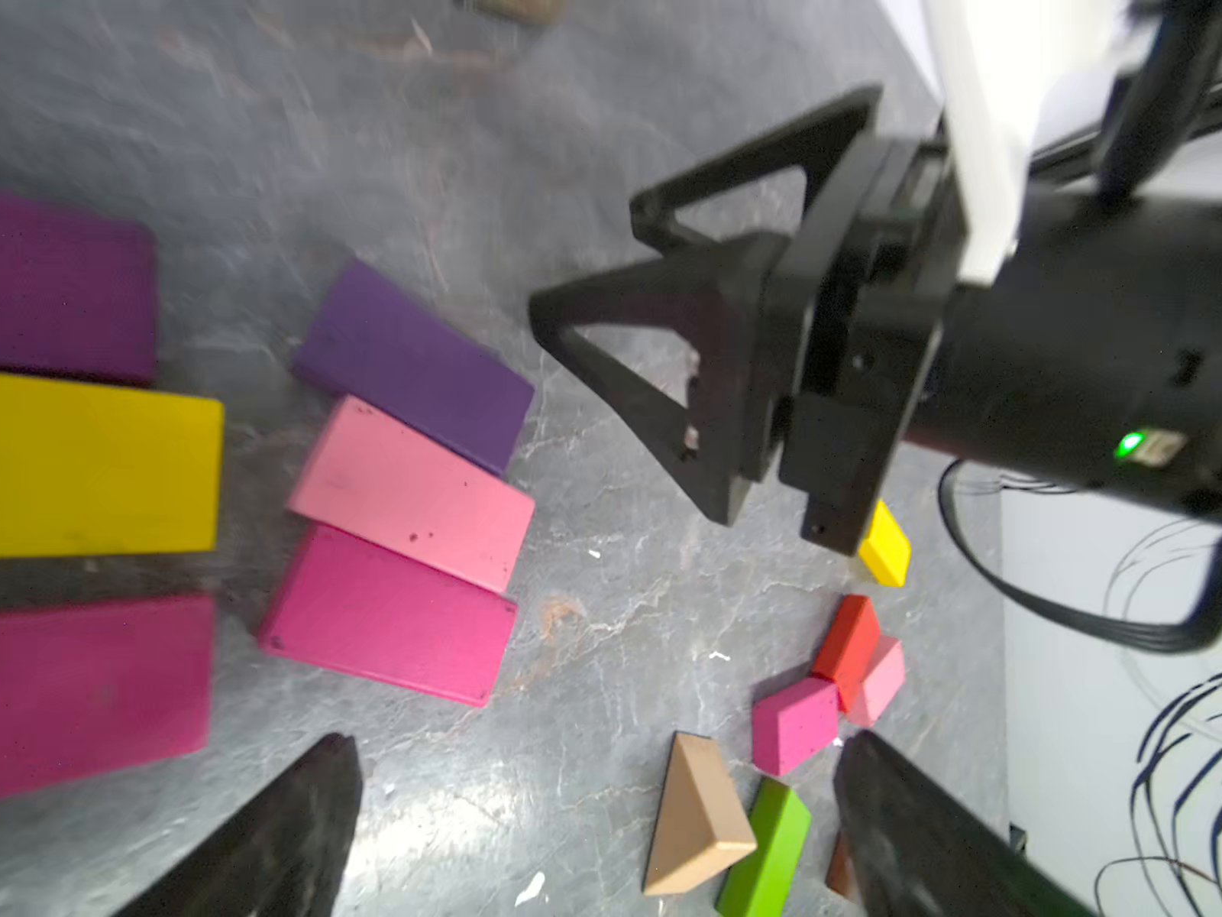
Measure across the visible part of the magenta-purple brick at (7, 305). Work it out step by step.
Physical size ≈ 2.9 cm
Edges: (0, 369), (19, 198)
Size in the image = √((19 − 0)² + (369 − 198)²) = 172 px
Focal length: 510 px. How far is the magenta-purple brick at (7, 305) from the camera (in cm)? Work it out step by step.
Distance from the camera = focal length × physical size ÷ size in the image = 510 × 2.9 ÷ 172 = 8.6 cm
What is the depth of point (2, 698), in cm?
8.8
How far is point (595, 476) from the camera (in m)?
0.195
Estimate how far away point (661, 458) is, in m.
0.143
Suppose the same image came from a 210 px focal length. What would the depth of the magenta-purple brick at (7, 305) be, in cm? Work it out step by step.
Distance from the camera = focal length × physical size ÷ size in the image = 210 × 2.9 ÷ 172 = 3.5 cm
